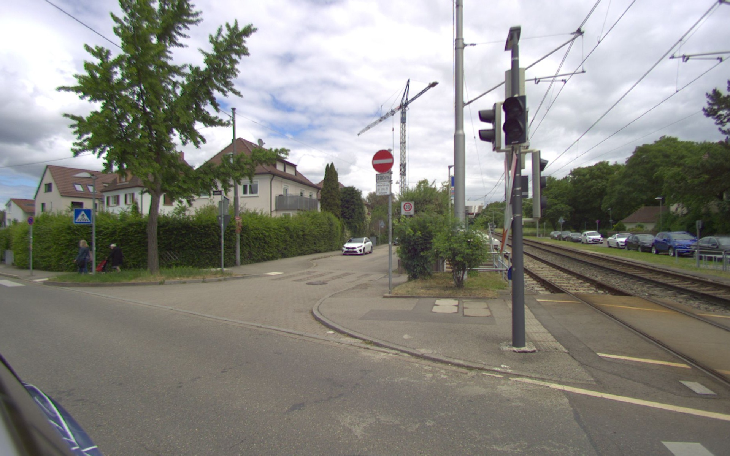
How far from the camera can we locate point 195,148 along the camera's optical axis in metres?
16.3

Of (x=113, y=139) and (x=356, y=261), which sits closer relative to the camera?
(x=113, y=139)

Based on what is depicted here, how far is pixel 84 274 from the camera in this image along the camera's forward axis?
52.4 ft

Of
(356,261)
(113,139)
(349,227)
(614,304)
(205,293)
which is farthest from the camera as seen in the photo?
(349,227)

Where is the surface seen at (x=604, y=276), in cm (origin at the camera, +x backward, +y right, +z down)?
(-1317, 852, 167)

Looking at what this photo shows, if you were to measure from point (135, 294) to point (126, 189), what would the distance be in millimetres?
40019

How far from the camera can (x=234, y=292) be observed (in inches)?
447

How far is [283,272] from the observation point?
1818 centimetres

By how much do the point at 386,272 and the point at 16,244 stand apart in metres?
24.0

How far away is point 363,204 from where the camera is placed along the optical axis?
4280cm

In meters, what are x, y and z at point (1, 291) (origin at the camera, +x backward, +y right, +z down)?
(-12.71, -11.99, 2.10)

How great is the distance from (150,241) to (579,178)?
8269cm

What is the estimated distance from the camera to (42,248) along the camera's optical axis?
21.1m

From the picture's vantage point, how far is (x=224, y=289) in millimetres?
12146

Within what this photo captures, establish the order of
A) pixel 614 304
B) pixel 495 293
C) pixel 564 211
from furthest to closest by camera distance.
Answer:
pixel 564 211
pixel 495 293
pixel 614 304

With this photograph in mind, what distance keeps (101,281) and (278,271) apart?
7.14 meters

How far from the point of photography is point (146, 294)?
37.4 feet

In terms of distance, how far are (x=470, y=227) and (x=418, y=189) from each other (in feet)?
25.9

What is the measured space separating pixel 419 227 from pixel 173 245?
12.7m

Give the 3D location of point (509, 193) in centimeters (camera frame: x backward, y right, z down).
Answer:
(-481, 191, -42)

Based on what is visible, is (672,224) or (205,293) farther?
(672,224)

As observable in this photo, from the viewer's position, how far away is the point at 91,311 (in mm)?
8408
